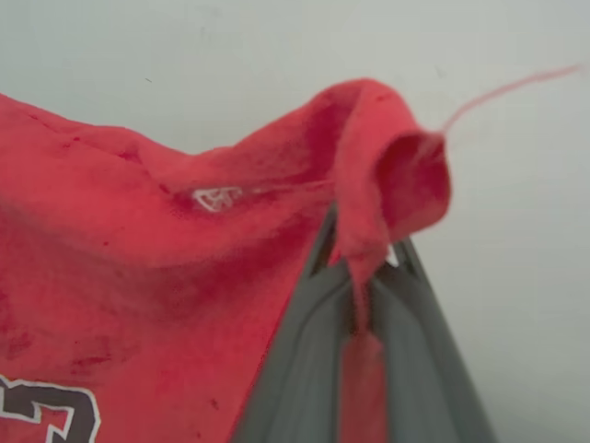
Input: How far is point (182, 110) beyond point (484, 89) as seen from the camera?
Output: 0.219 m
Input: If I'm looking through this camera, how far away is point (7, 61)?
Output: 0.824 m
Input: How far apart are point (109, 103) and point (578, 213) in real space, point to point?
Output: 0.663 m
